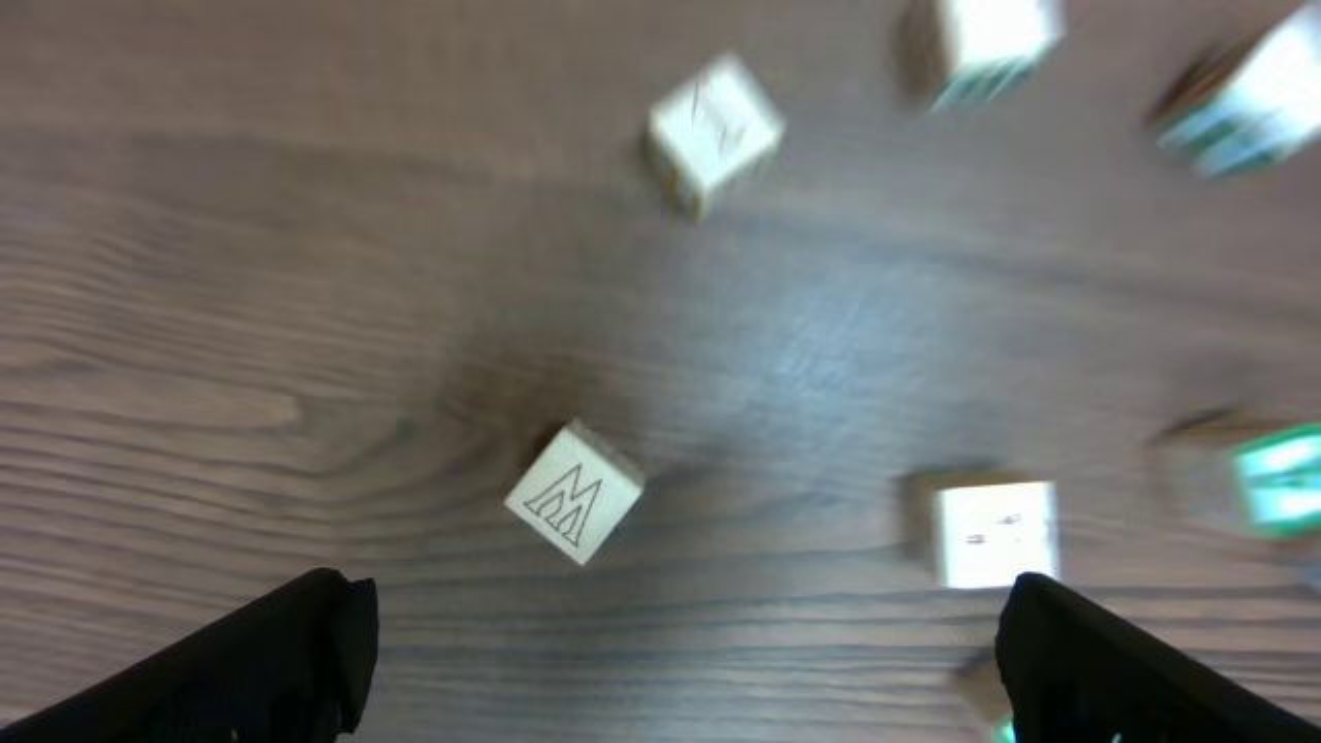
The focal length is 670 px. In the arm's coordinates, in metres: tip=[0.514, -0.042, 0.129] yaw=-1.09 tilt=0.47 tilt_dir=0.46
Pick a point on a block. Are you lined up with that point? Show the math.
Block: pixel (574, 494)
Spot straight below the gripper: (656, 477)
Gap right in the image ~ -0.024 m
Gap up in the image ~ -0.001 m
Image right, in the arm's axes = (cos(yaw), sin(yaw)) = (cos(-1.09), sin(-1.09)) = (0.462, -0.887)
Image up, in the arm's axes = (-sin(yaw), cos(yaw)) = (0.887, 0.462)
Move = gap right * image right + gap up * image up = -0.024 * (0.462, -0.887) + (-0.001) * (0.887, 0.462) = (-0.012, 0.021) m
Goal = tip + move = (0.514, -0.042) + (-0.012, 0.021) = (0.502, -0.021) m
Length of the move = sqrt((-0.012)**2 + 0.021**2) = 0.024 m
Lined up (within 0.02 m)? 0.024 >= 0.02, so no
